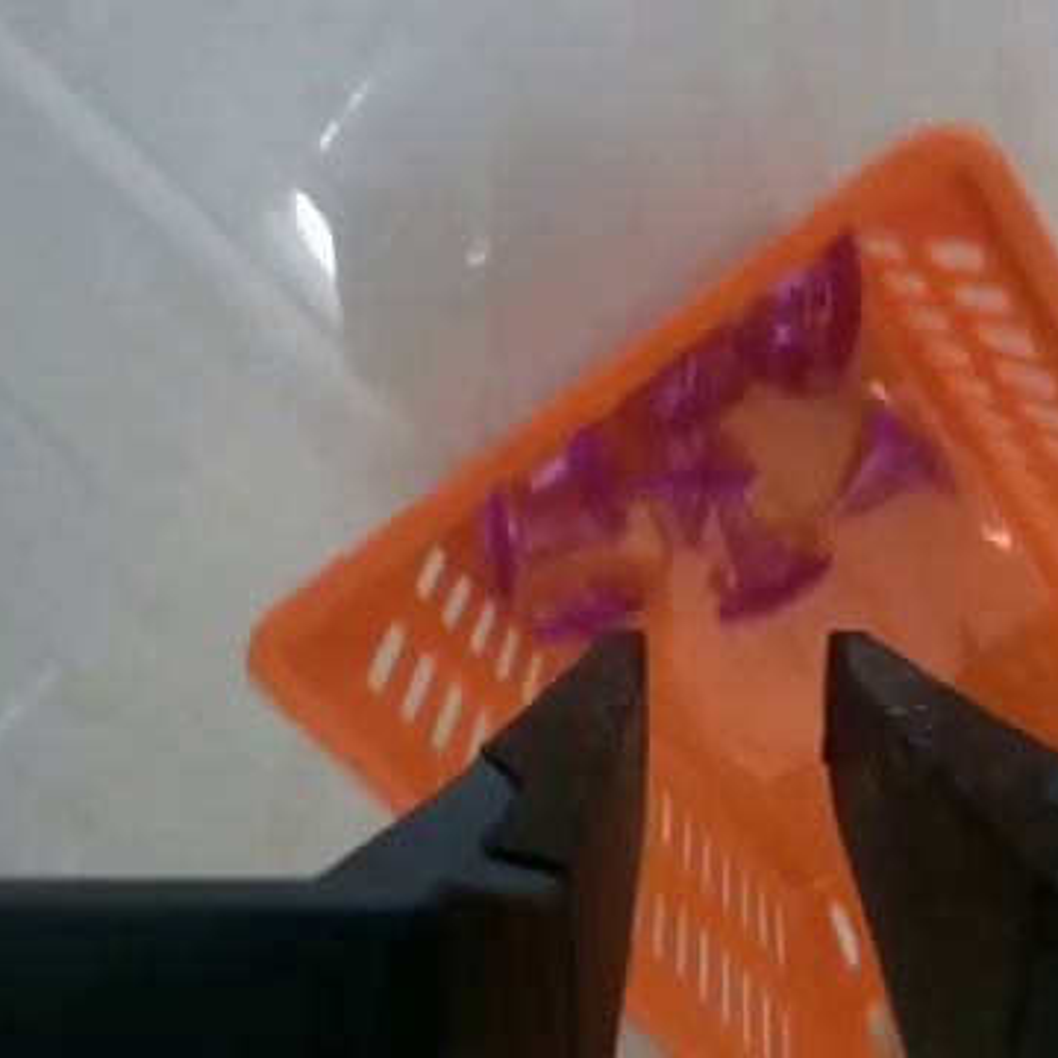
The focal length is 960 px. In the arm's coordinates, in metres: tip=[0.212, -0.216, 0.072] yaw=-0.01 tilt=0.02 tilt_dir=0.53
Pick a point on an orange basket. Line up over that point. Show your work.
Orange basket: at (1041, 583)
Going straight down, the gripper lands at: (720, 495)
Gap right in the image ≈ 0.064 m
Gap up in the image ≈ -0.019 m
Image right, in the arm's axes = (cos(yaw), sin(yaw)) = (cos(-0.01), sin(-0.01)) = (1.000, -0.010)
Image up, in the arm's axes = (-sin(yaw), cos(yaw)) = (0.010, 1.000)
Move = gap right · image right + gap up · image up = 0.064 · (1.000, -0.010) + (-0.019) · (0.010, 1.000) = (0.064, -0.020) m
New position = tip + move = (0.212, -0.216) + (0.064, -0.020) = (0.276, -0.236) m
Distance to move = √(0.064² + (-0.020)²) = 0.067 m
Lined up before the move (within 0.02 m)? 0.067 ≥ 0.02, so no
